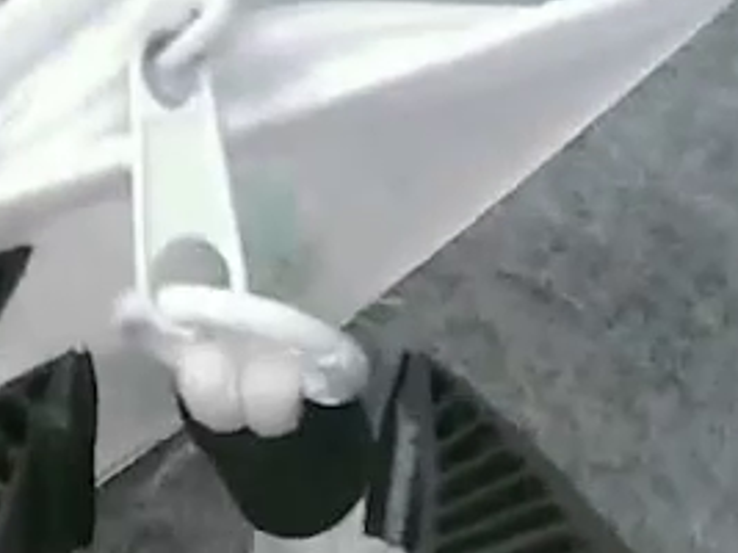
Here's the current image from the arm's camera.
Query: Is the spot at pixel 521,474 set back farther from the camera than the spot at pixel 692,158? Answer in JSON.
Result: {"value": false}
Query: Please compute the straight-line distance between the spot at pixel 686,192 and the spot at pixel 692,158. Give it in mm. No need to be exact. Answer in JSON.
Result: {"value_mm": 12}
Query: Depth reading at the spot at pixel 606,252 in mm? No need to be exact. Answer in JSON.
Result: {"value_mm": 349}
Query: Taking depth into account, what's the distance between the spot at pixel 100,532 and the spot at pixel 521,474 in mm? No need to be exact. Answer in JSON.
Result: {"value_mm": 197}
